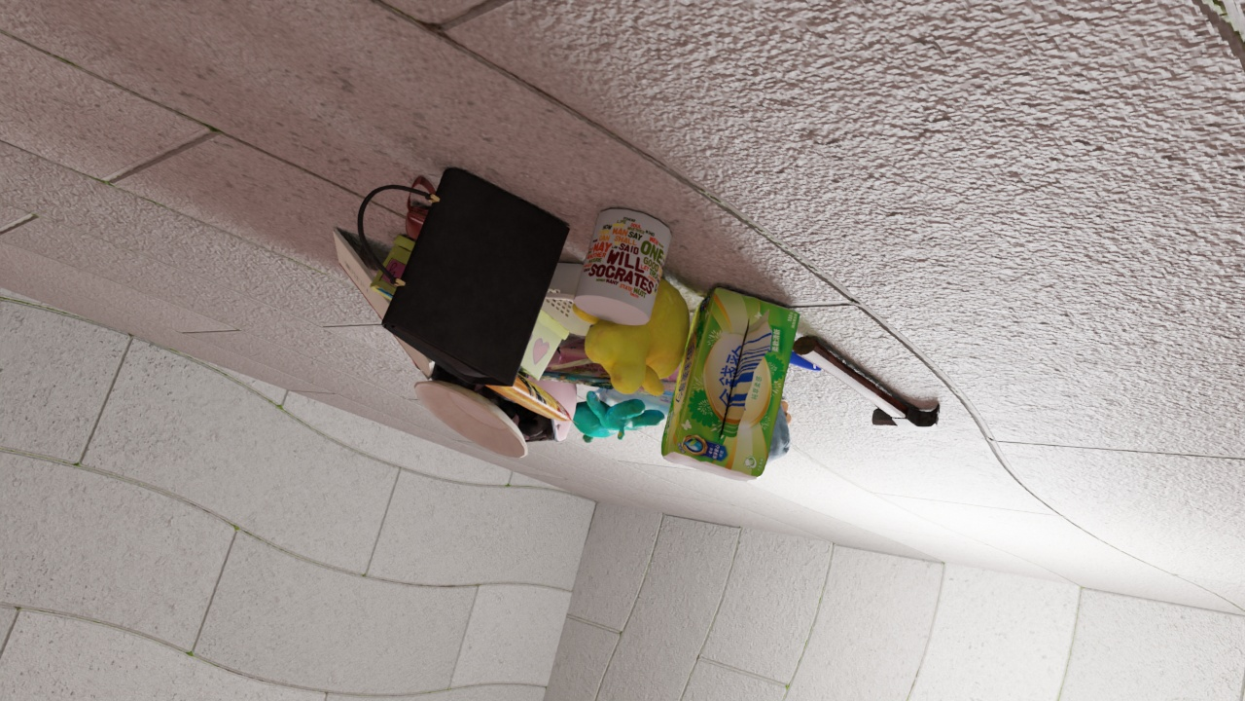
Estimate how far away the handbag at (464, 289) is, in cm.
85.3
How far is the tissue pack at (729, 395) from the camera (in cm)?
94.8
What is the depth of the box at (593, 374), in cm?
120.6
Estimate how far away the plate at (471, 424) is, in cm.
128.8
